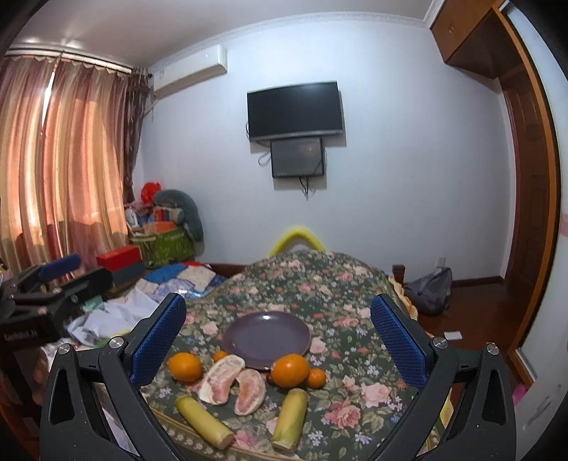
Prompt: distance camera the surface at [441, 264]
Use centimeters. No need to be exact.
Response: 150 centimeters

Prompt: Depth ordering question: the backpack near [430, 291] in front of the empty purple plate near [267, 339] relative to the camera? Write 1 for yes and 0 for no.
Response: 0

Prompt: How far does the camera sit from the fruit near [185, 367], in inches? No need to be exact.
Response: 12 inches

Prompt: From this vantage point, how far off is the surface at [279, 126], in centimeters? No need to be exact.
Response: 151 centimeters

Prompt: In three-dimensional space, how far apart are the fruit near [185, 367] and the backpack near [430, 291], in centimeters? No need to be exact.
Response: 153 centimeters

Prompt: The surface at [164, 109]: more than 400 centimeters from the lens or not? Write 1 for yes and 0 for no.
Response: 0

